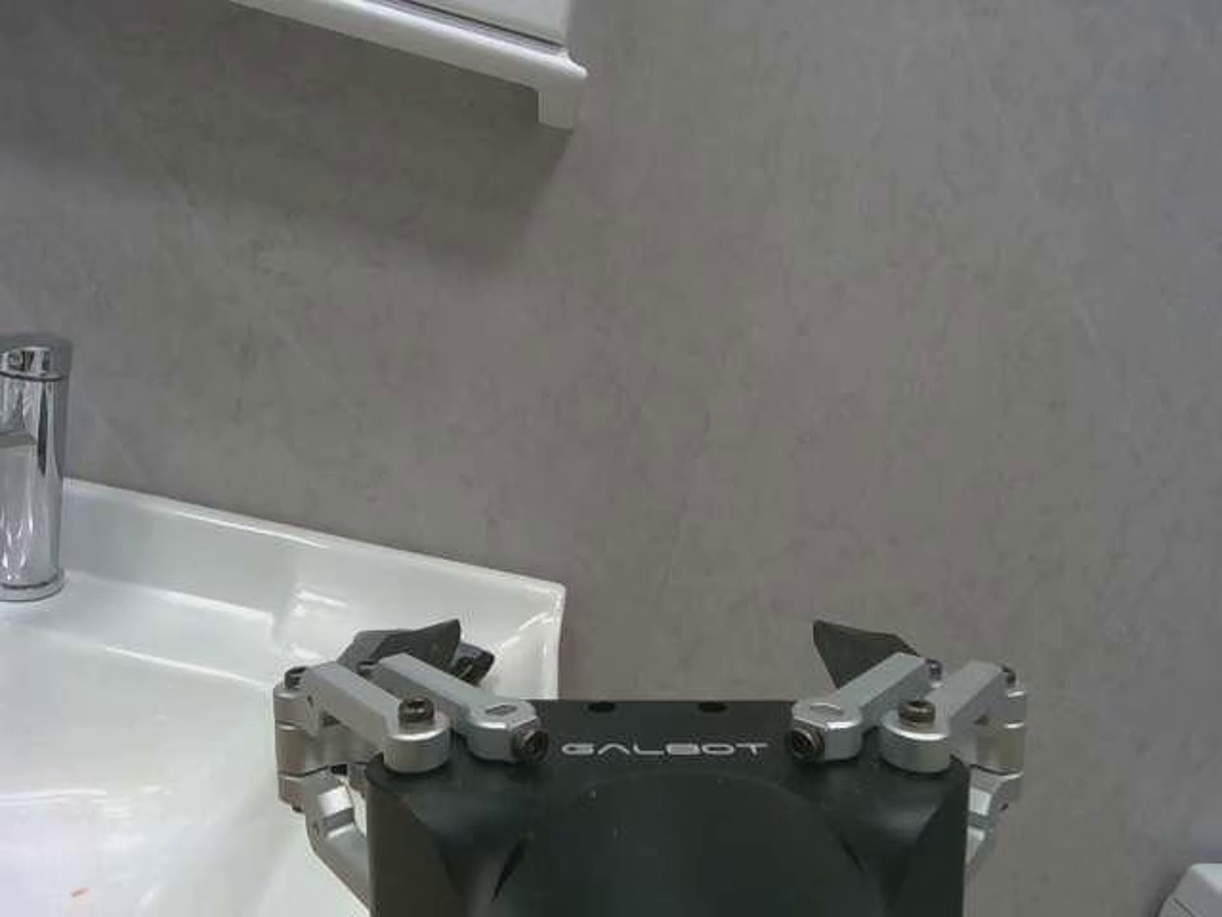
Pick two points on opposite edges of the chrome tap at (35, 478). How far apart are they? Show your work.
Physical size ≈ 19.2 cm
Edge pixels: (35, 335), (35, 598)
Size in the image = 598 - 335 = 263 px
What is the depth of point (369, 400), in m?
0.61
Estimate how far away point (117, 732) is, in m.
0.50
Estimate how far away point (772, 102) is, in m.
0.58
